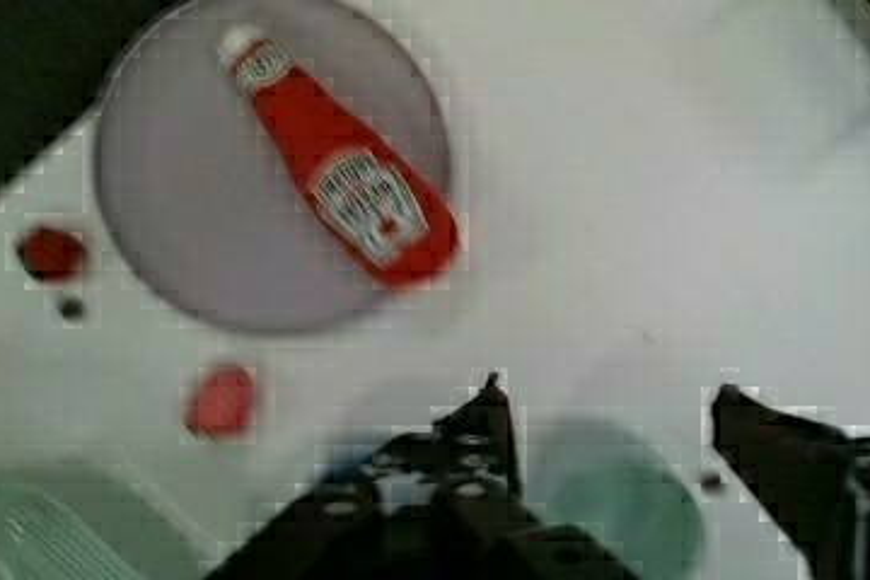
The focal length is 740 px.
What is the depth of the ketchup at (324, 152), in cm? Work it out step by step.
Physical size ~ 21.5 cm
Edges: (221, 49), (441, 270)
Size in the image = sqrt((441 - 221)**2 + (270 - 49)**2) = 312 px
Depth = focal length * physical size / size in the image = 740 * 21.5 / 312 = 51.0 cm
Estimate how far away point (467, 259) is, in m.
0.551
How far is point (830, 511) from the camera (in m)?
0.128
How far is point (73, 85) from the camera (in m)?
1.219
